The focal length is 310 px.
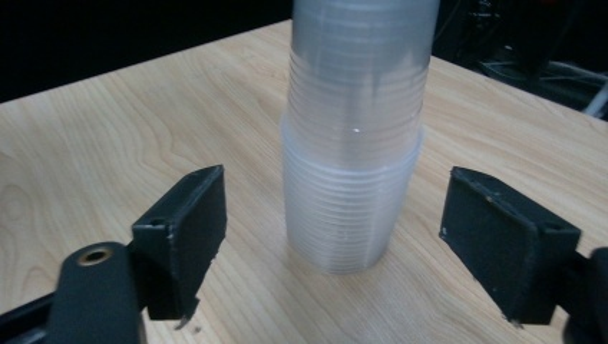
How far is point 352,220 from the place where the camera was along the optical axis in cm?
15.5

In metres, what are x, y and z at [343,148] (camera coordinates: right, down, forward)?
(0.016, -0.010, 0.129)

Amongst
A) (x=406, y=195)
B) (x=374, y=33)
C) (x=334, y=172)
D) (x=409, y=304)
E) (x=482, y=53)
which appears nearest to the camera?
(x=374, y=33)

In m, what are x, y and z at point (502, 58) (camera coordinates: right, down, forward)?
(1.038, -0.593, 1.613)

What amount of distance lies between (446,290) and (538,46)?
5.199 feet

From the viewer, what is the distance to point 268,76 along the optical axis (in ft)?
1.262

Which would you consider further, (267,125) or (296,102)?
(267,125)

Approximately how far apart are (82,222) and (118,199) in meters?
0.028

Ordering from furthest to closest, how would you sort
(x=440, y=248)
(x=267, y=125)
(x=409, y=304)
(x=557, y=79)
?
(x=557, y=79) → (x=267, y=125) → (x=440, y=248) → (x=409, y=304)

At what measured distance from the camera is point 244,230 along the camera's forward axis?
0.220 metres

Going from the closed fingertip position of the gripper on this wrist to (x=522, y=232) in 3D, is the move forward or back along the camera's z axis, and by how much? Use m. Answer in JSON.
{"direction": "back", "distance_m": 0.044}

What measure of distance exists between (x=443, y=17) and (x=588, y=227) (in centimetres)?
128.0

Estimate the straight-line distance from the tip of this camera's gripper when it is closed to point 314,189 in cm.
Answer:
3.3

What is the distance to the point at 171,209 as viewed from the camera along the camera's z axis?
0.071 meters

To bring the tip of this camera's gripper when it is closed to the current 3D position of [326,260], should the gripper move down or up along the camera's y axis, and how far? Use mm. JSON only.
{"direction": "down", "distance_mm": 46}

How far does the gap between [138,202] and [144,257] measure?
19.5 centimetres

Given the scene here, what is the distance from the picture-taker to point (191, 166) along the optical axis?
26.7 cm

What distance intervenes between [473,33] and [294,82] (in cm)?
182.5

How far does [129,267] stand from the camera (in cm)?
6.1

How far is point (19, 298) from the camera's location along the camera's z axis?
7.25 inches

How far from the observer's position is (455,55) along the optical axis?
4.732 ft

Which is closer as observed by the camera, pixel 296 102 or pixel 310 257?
pixel 296 102

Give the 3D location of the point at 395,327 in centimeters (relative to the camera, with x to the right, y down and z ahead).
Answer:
(5.1, 8.7, 17.4)

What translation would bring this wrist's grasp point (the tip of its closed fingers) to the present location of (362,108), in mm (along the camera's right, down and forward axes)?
(13, -30, 4)

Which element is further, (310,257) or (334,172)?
(310,257)

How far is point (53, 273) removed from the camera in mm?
196

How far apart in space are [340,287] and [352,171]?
0.091m
